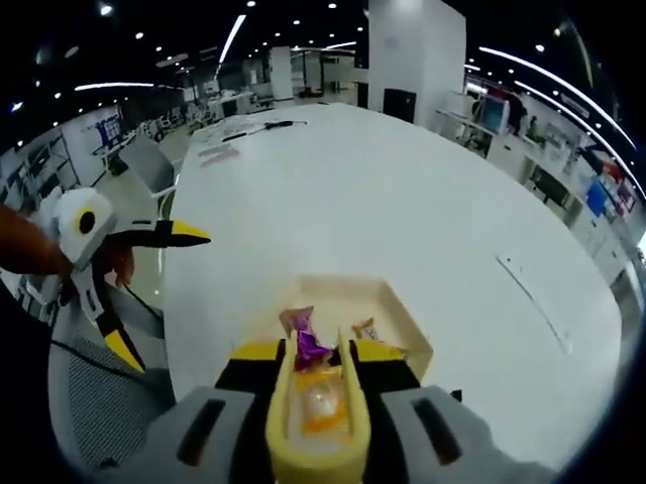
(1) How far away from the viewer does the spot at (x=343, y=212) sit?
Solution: 40.7 centimeters from the camera.
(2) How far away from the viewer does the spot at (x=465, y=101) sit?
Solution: 148.2 centimeters from the camera.
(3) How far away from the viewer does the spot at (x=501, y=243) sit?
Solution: 33.4 centimeters from the camera.
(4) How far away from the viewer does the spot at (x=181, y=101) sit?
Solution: 388.6 centimeters from the camera.
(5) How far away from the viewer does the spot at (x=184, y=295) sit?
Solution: 28.2 centimeters from the camera.
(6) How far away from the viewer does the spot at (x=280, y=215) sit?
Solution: 40.6 centimeters from the camera.
